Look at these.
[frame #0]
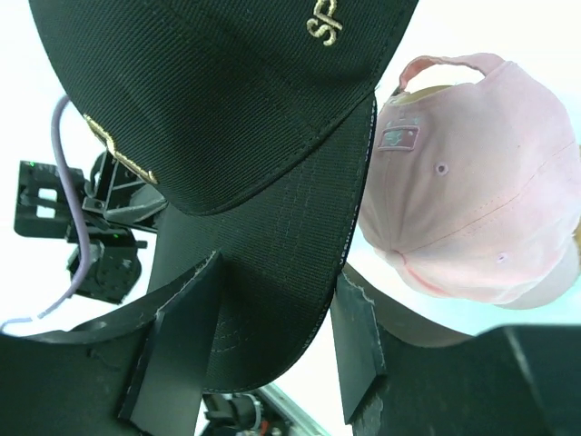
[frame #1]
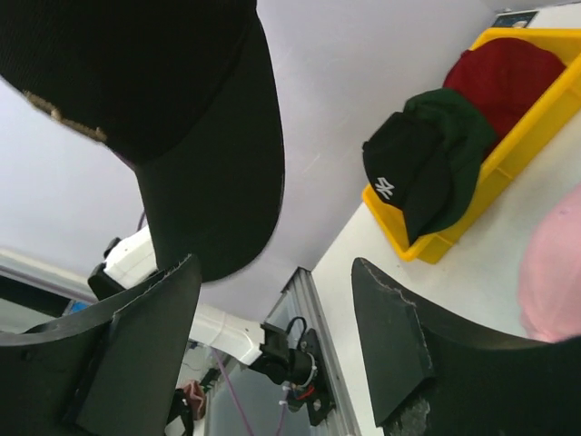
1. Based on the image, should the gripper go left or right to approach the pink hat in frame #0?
Right
